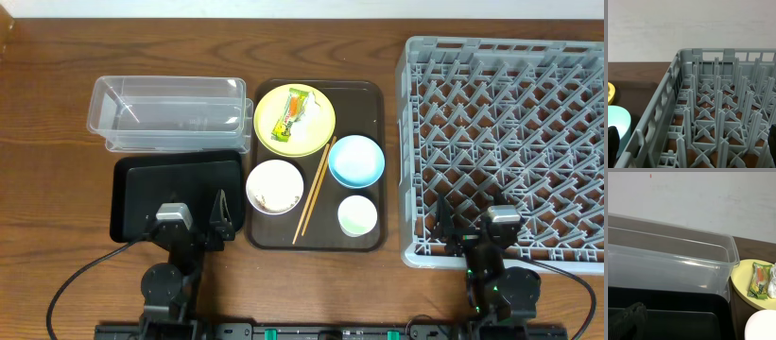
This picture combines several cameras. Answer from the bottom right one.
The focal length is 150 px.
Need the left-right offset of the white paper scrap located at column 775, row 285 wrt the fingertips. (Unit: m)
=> right by 0.147 metres
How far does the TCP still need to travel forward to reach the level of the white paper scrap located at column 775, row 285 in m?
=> 0.216 metres
